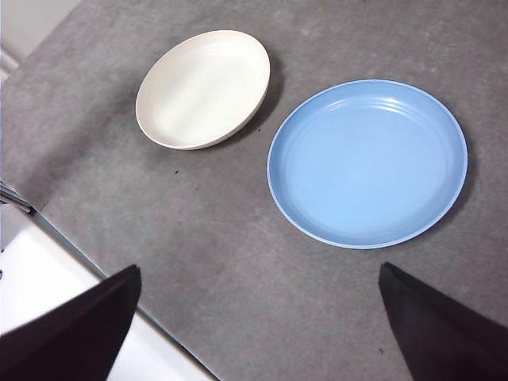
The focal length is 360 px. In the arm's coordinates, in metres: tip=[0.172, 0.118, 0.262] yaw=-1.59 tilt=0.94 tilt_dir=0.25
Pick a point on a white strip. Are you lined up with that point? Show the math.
White strip: pixel (48, 293)
Spot straight below the gripper: (351, 352)
Gap right in the picture ≈ -0.361 m
Gap up in the picture ≈ 0.075 m
Picture right, in the arm's axes = (cos(yaw), sin(yaw)) = (cos(-1.59), sin(-1.59)) = (-0.019, -1.000)
Picture up, in the arm's axes = (-sin(yaw), cos(yaw)) = (1.000, -0.019)
Move = gap right × picture right + gap up × picture up = -0.361 × (-0.019, -1.000) + 0.075 × (1.000, -0.019) = (0.082, 0.360) m
Goal = tip + move = (0.172, 0.118) + (0.082, 0.360) = (0.254, 0.478) m
Length of the move = √(0.082² + 0.360²) = 0.369 m
Lined up (within 0.02 m)? 0.369 ≥ 0.02, so no
